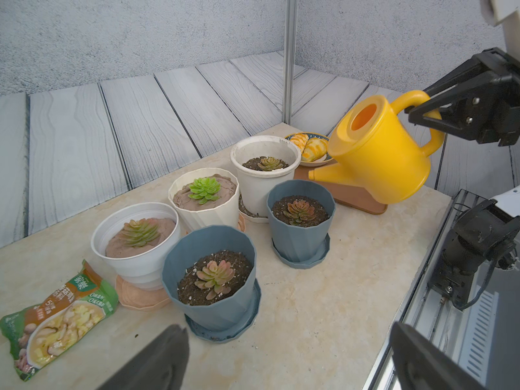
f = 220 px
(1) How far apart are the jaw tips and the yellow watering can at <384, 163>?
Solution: 25.1 centimeters
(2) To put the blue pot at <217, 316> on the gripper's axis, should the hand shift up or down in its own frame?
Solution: down
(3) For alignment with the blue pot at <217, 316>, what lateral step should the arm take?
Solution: left by 9.2 centimeters
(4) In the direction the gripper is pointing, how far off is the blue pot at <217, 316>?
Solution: 15.0 centimeters
